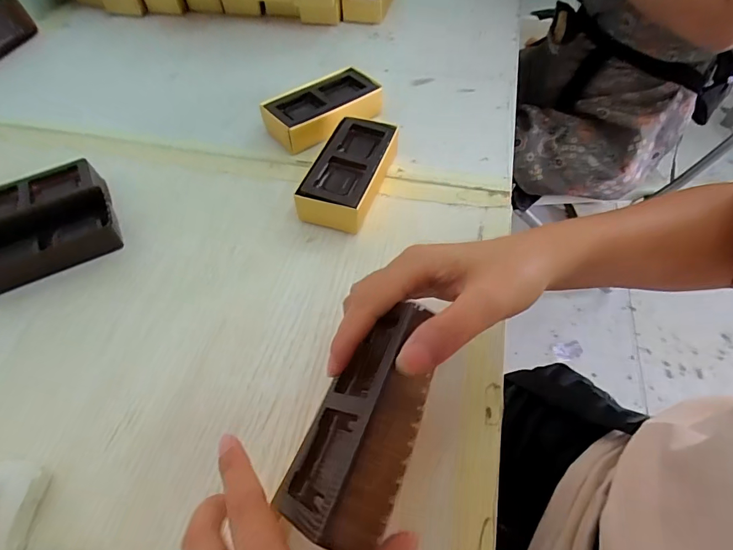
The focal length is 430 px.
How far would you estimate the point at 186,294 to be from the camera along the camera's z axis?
33.9cm

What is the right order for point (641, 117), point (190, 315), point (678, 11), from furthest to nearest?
point (641, 117) → point (678, 11) → point (190, 315)

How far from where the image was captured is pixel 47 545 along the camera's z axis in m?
0.235

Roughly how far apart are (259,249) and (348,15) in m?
0.405

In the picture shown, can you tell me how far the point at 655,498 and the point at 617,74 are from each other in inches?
27.52

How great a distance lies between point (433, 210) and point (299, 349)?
0.554 ft

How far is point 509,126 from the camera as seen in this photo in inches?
17.71

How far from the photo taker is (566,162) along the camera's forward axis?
2.415ft

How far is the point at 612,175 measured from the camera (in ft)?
2.377

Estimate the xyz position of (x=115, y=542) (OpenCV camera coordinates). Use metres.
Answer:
(-0.139, 0.148, 0.237)

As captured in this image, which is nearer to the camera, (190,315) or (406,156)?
(190,315)

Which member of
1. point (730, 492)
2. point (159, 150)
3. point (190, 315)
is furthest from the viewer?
point (159, 150)

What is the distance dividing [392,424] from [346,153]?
0.264 metres

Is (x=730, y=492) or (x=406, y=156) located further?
(x=406, y=156)

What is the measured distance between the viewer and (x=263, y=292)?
337mm

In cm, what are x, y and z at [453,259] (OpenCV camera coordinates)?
(4.4, -0.8, 21.4)

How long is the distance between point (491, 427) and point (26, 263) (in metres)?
0.365

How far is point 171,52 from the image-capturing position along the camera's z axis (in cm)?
56.0

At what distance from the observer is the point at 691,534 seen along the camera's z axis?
8.64 inches

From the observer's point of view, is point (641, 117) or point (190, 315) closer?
point (190, 315)

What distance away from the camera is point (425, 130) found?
462 mm

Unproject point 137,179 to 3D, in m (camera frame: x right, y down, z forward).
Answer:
(-0.222, -0.092, 0.414)

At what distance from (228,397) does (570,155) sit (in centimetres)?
69.3
